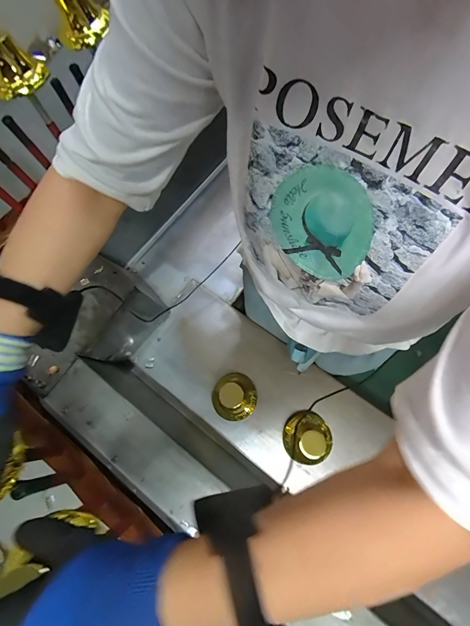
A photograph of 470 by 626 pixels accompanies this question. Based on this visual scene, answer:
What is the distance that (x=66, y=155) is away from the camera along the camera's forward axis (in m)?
0.29

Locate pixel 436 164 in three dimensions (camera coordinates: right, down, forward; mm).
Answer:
(123, -91, 187)

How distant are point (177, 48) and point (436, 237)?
22.2 cm

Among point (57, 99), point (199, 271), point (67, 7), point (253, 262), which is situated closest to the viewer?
point (253, 262)

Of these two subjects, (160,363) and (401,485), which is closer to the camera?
(401,485)

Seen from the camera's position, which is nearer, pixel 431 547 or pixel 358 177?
pixel 431 547

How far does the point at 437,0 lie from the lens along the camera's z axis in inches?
5.53

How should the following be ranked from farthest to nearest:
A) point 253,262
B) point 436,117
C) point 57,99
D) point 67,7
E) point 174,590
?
1. point 57,99
2. point 67,7
3. point 253,262
4. point 174,590
5. point 436,117

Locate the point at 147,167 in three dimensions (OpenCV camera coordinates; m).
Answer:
(-0.085, -0.142, 0.297)

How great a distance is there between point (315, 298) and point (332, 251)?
0.215 feet

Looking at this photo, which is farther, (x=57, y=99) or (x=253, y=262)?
(x=57, y=99)

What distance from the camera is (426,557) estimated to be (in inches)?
7.11

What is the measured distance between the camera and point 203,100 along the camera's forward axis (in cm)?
25.5

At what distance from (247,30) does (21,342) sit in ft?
1.01

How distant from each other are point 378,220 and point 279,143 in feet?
0.30

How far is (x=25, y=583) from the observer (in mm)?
254

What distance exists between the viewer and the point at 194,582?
0.20 metres

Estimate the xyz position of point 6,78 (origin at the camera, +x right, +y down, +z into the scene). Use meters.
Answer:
(-0.369, -0.380, 0.494)

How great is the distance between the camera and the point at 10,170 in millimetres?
596

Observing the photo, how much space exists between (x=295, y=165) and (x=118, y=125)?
15.7cm

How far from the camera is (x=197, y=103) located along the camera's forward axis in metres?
0.26

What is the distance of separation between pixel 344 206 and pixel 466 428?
16.6 cm

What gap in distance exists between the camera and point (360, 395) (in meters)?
0.70
